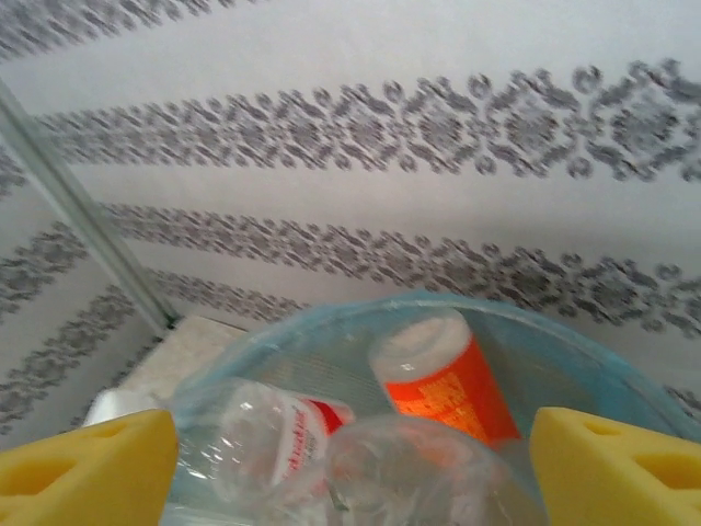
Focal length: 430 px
the bin at pixel (x=329, y=329) lateral side	left
Euclidean distance to the orange-labelled bottle at pixel (x=444, y=381) from fingertips	13.6 cm
the bin at pixel (x=329, y=329) z-depth	26.5 cm
